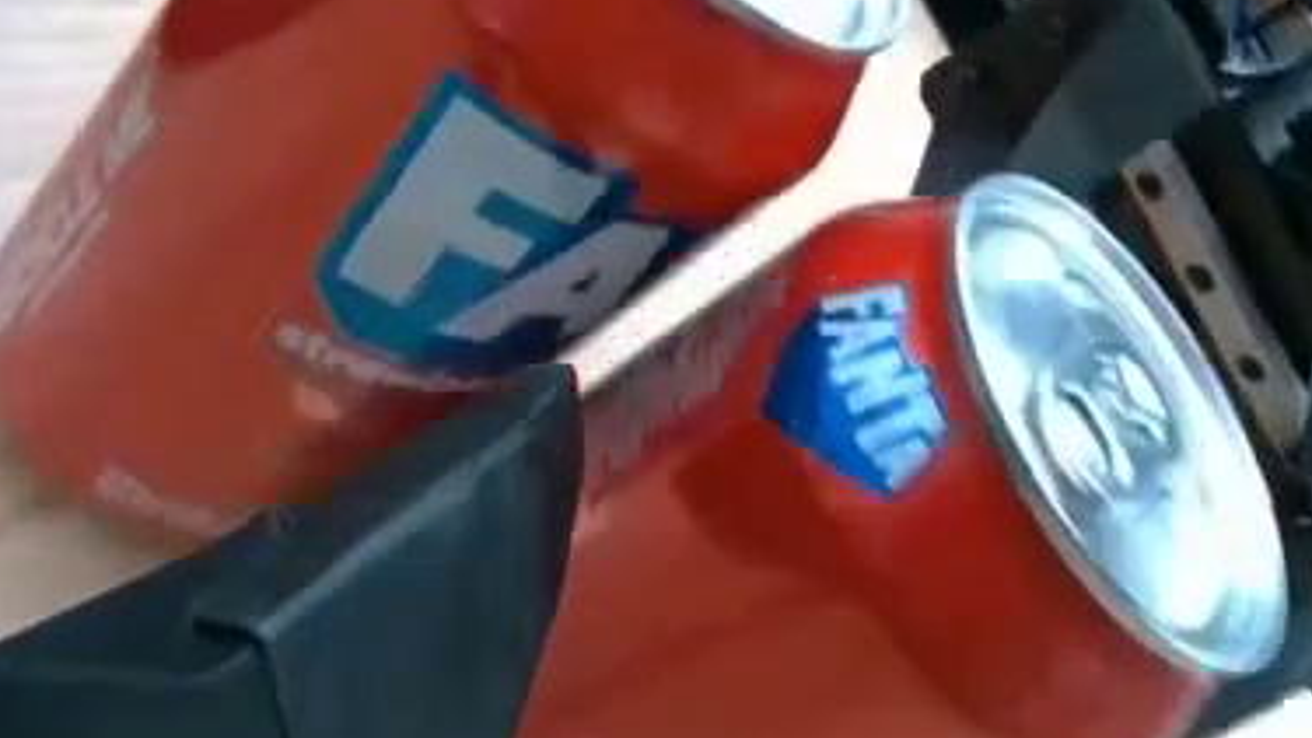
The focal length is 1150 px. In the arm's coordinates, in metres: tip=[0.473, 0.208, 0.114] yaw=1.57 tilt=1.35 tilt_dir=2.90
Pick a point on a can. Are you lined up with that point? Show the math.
Can: pixel (537, 5)
Where the gripper would land if it went straight down: (938, 434)
Offset right in the picture ≈ -0.051 m
Offset up in the picture ≈ 0.016 m
Picture right, in the arm's axes = (cos(yaw), sin(yaw)) = (cos(1.57), sin(1.57)) = (0.001, 1.000)
Picture up, in the arm's axes = (-sin(yaw), cos(yaw)) = (-1.000, 0.001)
Move = offset right × picture right + offset up × picture up = -0.051 × (0.001, 1.000) + 0.016 × (-1.000, 0.001) = (-0.016, -0.051) m
Goal = tip + move = (0.473, 0.208) + (-0.016, -0.051) = (0.457, 0.157) m
Distance to move = √((-0.016)² + (-0.051)²) = 0.053 m
Lined up (within 0.02 m)? 0.053 ≥ 0.02, so no
